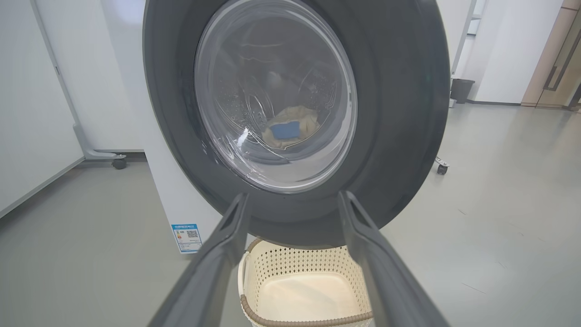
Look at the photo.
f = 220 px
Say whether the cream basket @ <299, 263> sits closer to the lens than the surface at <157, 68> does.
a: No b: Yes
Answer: a
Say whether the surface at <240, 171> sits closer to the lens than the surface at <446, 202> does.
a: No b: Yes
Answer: b
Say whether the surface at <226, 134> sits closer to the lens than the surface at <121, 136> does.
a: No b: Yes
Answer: b
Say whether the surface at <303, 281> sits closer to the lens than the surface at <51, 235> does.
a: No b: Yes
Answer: b
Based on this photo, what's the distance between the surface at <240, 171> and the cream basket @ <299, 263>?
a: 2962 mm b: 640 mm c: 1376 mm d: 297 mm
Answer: d
